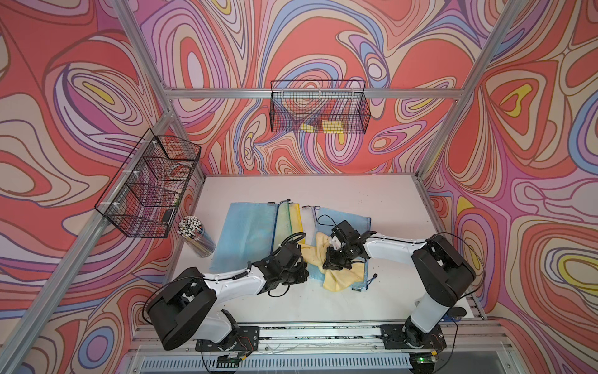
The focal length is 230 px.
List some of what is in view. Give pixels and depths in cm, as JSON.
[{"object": "yellow sponge in basket", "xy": [333, 126], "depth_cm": 93.2}, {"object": "blue document bag", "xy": [247, 232], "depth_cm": 101.3}, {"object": "clear pencil holder cup", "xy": [191, 229], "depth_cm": 80.9}]
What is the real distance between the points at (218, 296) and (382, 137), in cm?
97.8
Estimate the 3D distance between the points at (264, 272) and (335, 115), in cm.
74.4
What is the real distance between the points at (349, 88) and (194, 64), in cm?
59.5
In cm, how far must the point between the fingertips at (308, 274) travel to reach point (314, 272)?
3.3
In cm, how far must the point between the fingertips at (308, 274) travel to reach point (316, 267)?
5.1
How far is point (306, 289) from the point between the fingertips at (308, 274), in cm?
5.6
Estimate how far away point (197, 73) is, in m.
0.86
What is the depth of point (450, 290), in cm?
46.3
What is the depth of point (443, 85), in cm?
91.5
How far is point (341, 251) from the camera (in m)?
0.80
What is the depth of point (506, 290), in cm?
74.8
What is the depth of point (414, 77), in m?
0.90
